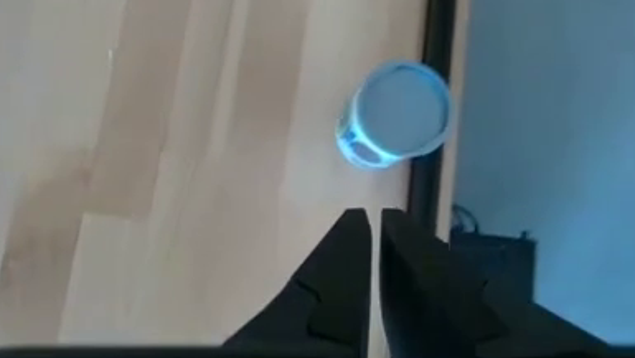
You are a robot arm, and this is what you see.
Operator: depth from camera for pixel 220,99
Robot: 16.3 inches
Operator: Depth estimate for pixel 477,141, please.
Robot: 52.8 inches
Operator: Estimate the camera's range to pixel 459,78.
Robot: 17.2 inches
Operator: Give me the depth of pixel 116,231.
Robot: 15.4 inches
Operator: Depth order question: does pixel 177,327 come after pixel 592,307 going away from the camera?
Robot: no
